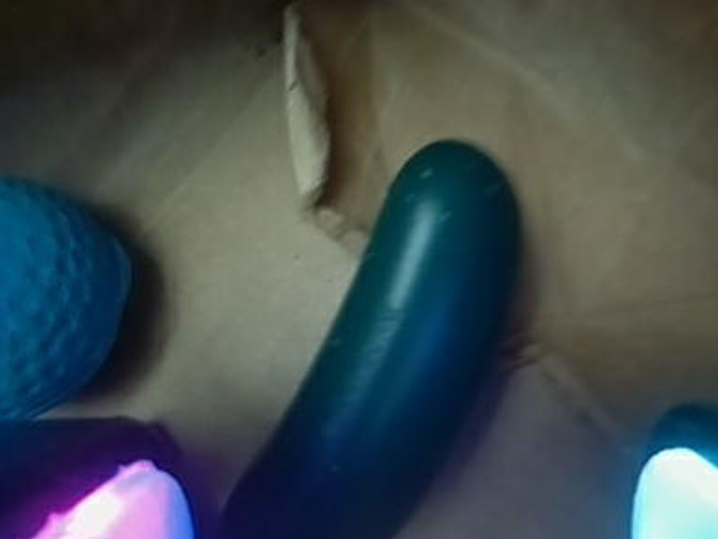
> Depth reading at the surface at (x=150, y=174)?
120 mm
> At what distance from the camera does the surface at (x=538, y=536) appear?
100 mm
> Give me the direct distance from the surface at (x=713, y=364) to the surface at (x=150, y=174).
110 mm
> Guess how far the surface at (x=30, y=216) is from the lens.
93 mm
> Under 50 mm from the camera, the surface at (x=713, y=364)? Yes or no?
no
> At what distance from the camera does the surface at (x=209, y=427) appear?
110 mm
> Estimate the distance that separates the surface at (x=504, y=355) and the surface at (x=30, y=216).
80 mm
